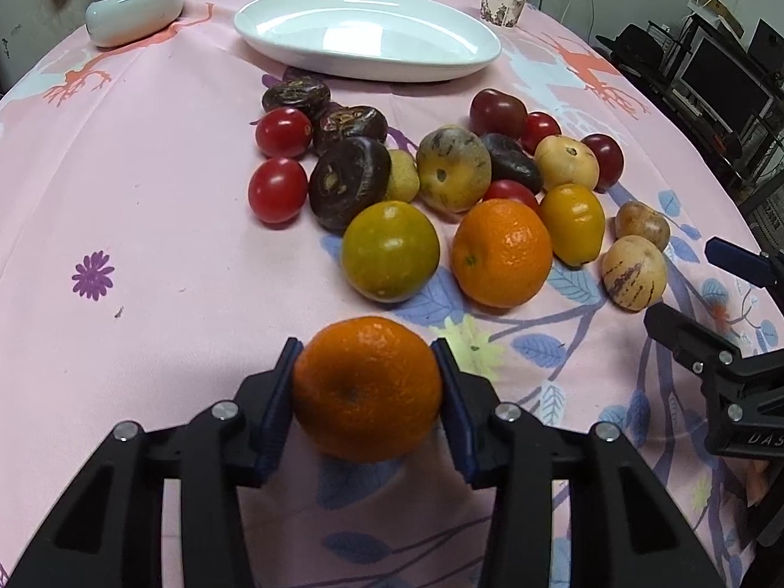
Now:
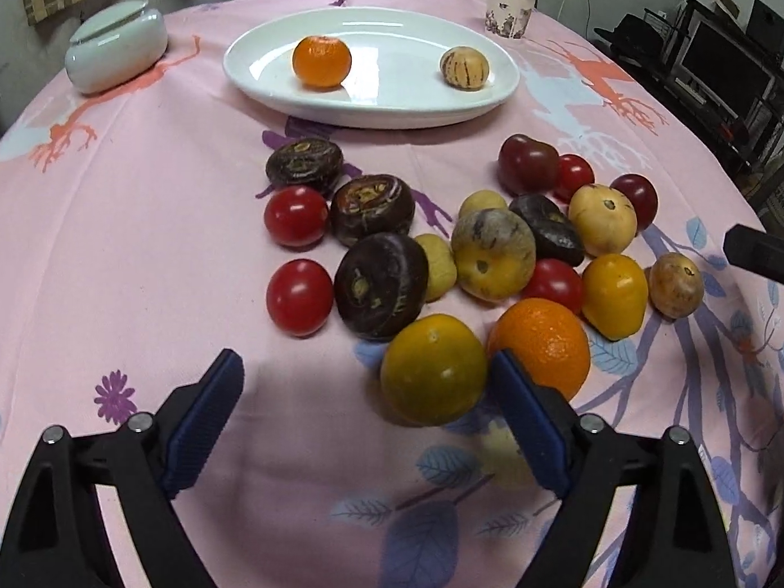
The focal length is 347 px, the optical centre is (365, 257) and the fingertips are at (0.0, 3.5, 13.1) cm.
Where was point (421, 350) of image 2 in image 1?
[376, 221]
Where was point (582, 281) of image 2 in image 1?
[539, 206]
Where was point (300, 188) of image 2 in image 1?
[290, 109]
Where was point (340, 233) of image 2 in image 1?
[320, 148]
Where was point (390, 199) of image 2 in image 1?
[365, 119]
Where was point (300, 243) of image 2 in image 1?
[284, 154]
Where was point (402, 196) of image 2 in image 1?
[376, 119]
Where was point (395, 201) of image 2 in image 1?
[370, 122]
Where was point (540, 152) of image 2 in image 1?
[509, 104]
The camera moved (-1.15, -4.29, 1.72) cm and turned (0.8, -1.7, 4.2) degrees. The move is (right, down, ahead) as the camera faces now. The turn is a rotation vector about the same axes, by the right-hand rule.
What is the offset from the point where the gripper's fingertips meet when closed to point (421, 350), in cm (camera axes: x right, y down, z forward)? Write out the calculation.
Same point in image 1: (376, 221)
Lens distortion: small
Corrected for the turn = (376, 221) rotated by (-0.8, 1.7, -4.2) degrees = (384, 225)
Disparity in y = 225 - 350 = -125 px
Pixels from centre = 225 - 257 = -32 px
Depth = (focal length * move down - pixels from centre * move ahead) / disparity = (347 * (-4.29) - (-32) * 1.72) / (-125) = (-1488.63 - (-55.04)) / (-125) = -1433.59 / (-125) = 11.5 cm
Right of the camera: about 2.0 cm
Down from the camera: about 3.2 cm
From the fingertips = (right, down, depth) - fingertips = (2.0, 3.2, 11.5) - (0.0, 3.5, 13.1) = (2.0, -0.3, -1.6) cm
Between the fingers? yes
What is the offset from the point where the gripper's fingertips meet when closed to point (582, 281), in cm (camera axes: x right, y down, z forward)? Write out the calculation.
Same point in image 1: (539, 206)
Lens distortion: too large to triangulate
Estimated depth: about 14.0 cm
Right of the camera: about 10.2 cm
Down from the camera: about 1.1 cm
From the fingertips = (right, down, depth) - fingertips = (10.2, 1.1, 14.0) - (0.0, 3.5, 13.1) = (10.2, -2.4, 0.9) cm
Between the fingers? no
